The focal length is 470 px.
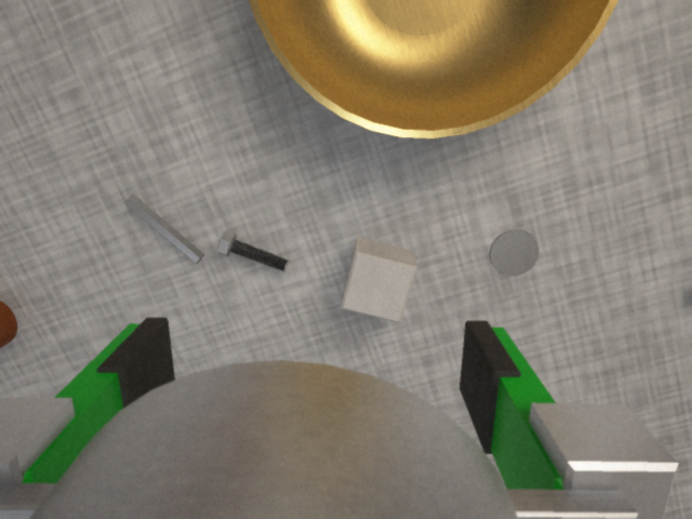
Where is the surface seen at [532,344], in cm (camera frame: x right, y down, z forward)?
(10.4, 4.7, 26.5)

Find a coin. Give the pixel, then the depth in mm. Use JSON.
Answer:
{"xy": [514, 252], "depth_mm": 248}

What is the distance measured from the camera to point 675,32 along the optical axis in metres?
0.216

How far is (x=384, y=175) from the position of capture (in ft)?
0.795

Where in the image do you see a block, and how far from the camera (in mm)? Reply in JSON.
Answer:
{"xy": [378, 280], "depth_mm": 227}

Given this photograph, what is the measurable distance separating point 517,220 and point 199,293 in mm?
177

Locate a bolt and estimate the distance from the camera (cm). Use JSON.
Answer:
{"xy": [249, 251], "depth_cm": 24.9}

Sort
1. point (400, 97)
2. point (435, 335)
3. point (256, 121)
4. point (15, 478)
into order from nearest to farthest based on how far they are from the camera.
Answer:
1. point (15, 478)
2. point (400, 97)
3. point (256, 121)
4. point (435, 335)

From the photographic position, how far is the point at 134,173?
24.9cm

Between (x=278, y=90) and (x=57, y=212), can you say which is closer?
(x=278, y=90)

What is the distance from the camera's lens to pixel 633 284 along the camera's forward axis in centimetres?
25.2

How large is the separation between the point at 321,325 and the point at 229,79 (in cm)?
13.8

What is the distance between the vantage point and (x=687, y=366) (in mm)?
263

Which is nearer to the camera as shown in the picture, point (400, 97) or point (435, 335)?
point (400, 97)

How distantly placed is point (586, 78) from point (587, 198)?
5.7 cm

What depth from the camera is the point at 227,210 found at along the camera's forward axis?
252 millimetres

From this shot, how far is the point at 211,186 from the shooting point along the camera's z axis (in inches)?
9.80

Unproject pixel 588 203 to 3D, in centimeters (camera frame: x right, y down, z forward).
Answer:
(12.3, -2.8, 24.1)

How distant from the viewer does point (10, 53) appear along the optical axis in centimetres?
23.5
